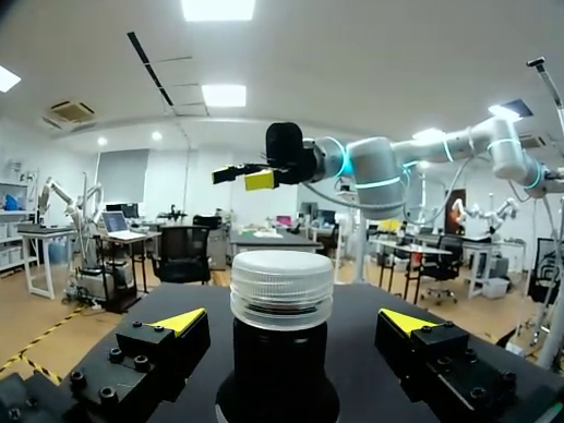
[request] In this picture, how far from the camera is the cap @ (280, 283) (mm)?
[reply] 67 mm
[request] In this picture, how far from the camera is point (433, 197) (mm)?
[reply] 4451 mm
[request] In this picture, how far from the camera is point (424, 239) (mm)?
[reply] 3151 mm
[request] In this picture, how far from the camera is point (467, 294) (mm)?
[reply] 2405 mm
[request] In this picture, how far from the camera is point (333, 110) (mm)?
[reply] 2591 mm
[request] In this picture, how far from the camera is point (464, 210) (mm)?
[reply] 3174 mm
